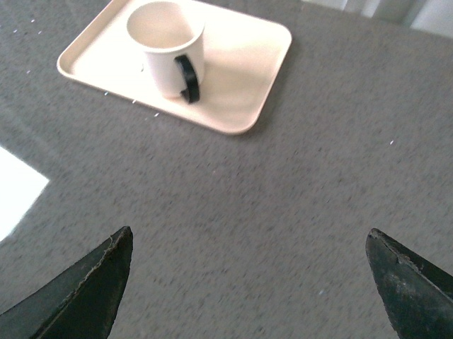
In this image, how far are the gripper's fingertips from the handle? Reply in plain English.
approx 27 centimeters
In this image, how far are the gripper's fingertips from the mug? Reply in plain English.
approx 35 centimeters
